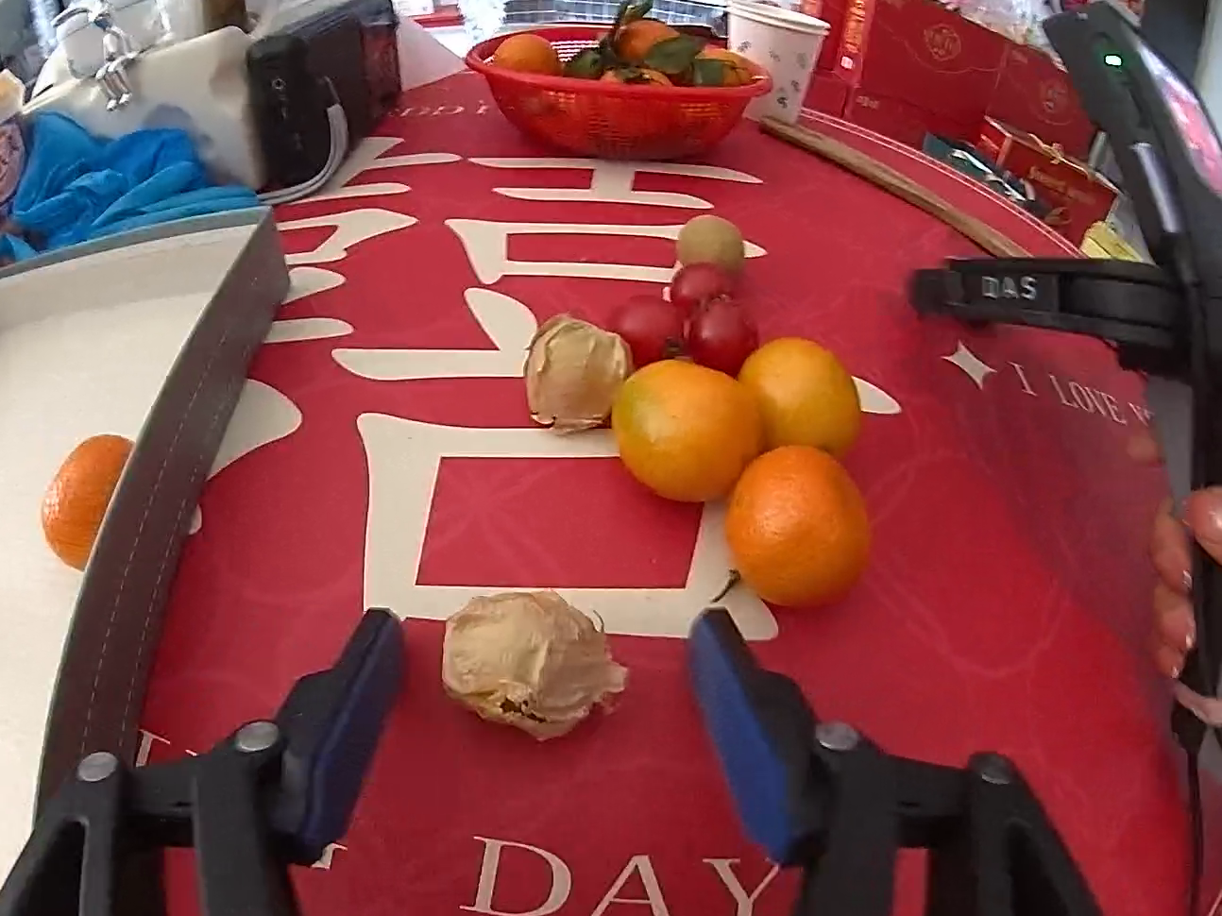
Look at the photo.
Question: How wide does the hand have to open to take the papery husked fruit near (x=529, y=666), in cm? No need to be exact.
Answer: Approximately 3 centimetres.

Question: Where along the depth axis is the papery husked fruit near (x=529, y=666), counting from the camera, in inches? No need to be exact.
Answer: Approximately 4 inches.

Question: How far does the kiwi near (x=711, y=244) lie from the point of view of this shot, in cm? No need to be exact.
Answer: Approximately 19 centimetres.

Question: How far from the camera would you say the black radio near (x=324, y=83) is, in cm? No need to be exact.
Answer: Approximately 21 centimetres.

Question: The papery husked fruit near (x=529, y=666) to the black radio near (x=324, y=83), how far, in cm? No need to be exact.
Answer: Approximately 27 centimetres.

